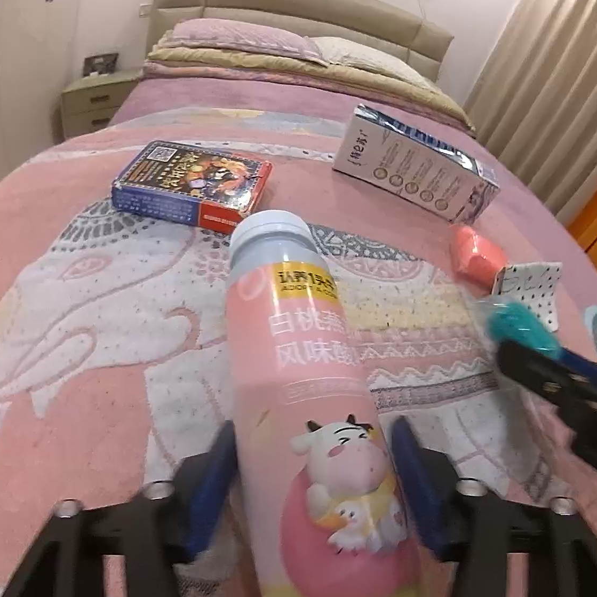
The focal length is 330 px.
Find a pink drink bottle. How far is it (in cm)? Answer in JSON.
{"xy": [332, 538], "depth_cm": 7.4}
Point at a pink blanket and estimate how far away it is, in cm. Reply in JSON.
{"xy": [58, 358], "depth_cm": 11.4}
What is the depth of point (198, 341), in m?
0.140
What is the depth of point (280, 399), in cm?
9.8
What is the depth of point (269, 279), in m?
0.121
